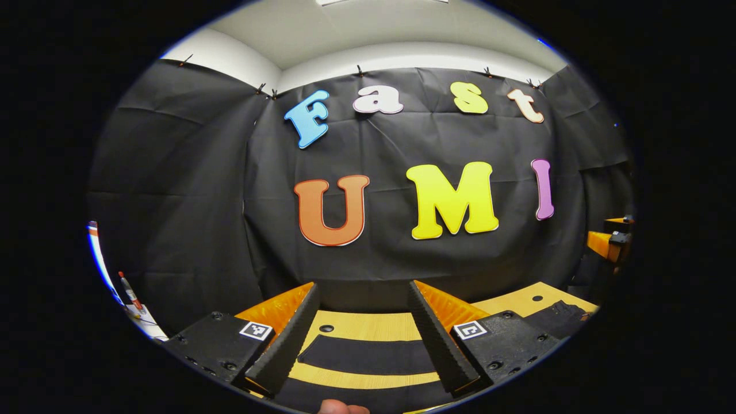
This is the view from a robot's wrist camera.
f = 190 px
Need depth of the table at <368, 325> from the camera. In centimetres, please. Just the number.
50.8

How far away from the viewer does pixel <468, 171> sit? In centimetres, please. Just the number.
60.9

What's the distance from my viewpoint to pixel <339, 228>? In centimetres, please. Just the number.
66.9

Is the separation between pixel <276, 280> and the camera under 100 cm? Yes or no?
yes

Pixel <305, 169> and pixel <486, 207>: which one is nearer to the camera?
pixel <486, 207>

